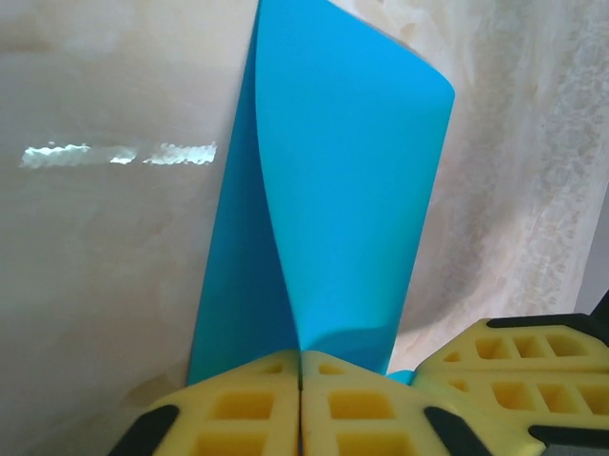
Operator: What is the distance between the camera and the spot at <264, 403>?
A: 158 millimetres B: 348 millimetres C: 72 millimetres
Robot: C
Operator: What's the z-distance of the spot at <184, 299> from the camera?
A: 47 millimetres B: 143 millimetres C: 27 millimetres D: 82 millimetres
Robot: D
Operator: need distance the paper at pixel <333, 190> to the spot at <421, 357>
A: 71 millimetres B: 115 millimetres
Robot: B
Operator: Report the depth value at the paper at pixel <333, 190>.
A: 107 millimetres B: 66 millimetres
Robot: A
Operator: Which lies at the greater depth: the spot at <472, 418> or the spot at <370, 348>?
A: the spot at <370, 348> B: the spot at <472, 418>
Robot: A
Operator: Estimate how far from the lens the spot at <421, 357> is.
A: 86 millimetres B: 181 millimetres
Robot: B
Operator: delta depth the spot at <523, 115> vs the spot at <206, 423>?
A: 95 millimetres B: 145 millimetres
Robot: B
